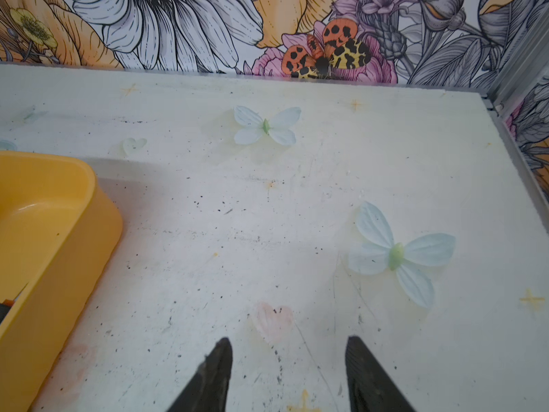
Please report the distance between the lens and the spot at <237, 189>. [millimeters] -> The depth is 289 millimeters.
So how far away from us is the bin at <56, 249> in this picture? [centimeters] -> The camera is 18.4 centimeters from the bin at <56, 249>.
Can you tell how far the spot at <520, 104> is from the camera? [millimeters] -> That's 359 millimeters.
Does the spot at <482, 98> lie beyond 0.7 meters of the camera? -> No.
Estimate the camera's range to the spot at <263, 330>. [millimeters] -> Close to 203 millimeters.
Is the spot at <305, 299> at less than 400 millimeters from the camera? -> Yes.
